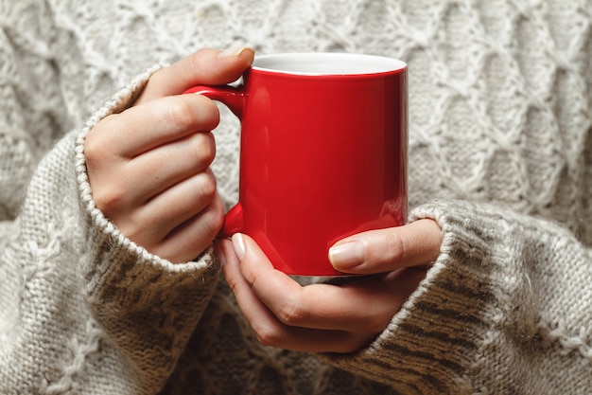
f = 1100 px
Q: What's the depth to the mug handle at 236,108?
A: Approximately 22 in
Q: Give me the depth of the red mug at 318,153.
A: Approximately 21 in
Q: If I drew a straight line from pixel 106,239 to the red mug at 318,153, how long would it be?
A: Approximately 5 in
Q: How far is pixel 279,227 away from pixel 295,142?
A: Approximately 2 in
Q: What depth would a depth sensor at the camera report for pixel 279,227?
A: Approximately 21 in
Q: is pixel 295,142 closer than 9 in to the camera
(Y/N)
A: N
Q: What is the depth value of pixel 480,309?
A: Approximately 24 in
